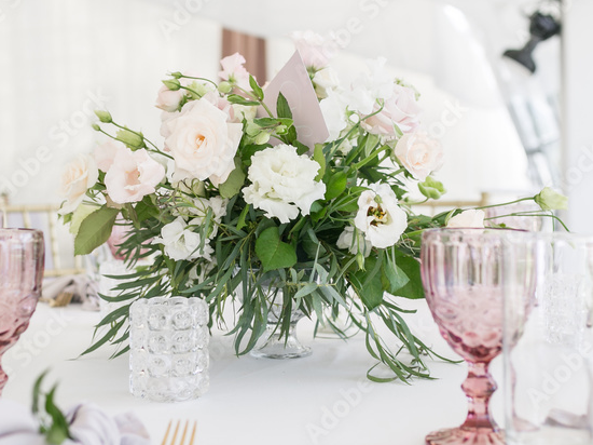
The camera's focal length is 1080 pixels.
Depth check: which is nearer the camera, the clear drinking glass @ 549,356 or the bouquet of flowers?
Answer: The closer one is the clear drinking glass.
Before the grasp: does the textured glass votive holder @ 169,349 fit within a 0.1 metres grip aperture? Yes or no?
Answer: yes
How far from the camera would you say the clear glass vase is?
Answer: The clear glass vase sits about 1.046 metres away.
